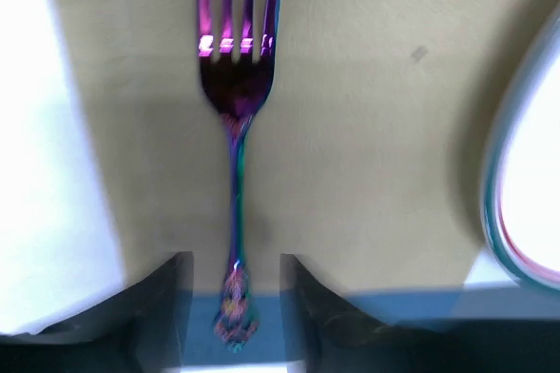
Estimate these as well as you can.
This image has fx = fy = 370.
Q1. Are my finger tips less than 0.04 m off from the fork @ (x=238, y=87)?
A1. no

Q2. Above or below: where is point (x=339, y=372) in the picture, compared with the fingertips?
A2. below

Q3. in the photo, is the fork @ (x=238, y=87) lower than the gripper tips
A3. no

